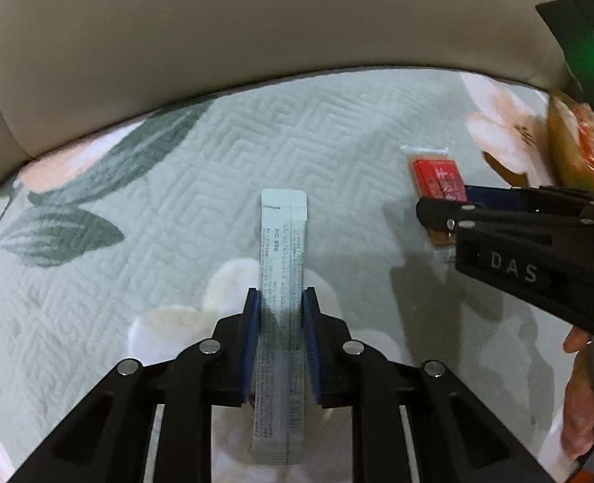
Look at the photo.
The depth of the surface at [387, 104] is 18 cm.
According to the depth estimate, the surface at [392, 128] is 17 cm from the camera.
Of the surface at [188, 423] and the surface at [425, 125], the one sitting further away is the surface at [425, 125].
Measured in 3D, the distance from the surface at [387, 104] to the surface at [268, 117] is 9 cm.
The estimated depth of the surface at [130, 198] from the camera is 14 cm.
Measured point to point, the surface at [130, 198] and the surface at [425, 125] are 22 cm apart.
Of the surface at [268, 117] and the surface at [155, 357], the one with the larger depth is the surface at [268, 117].
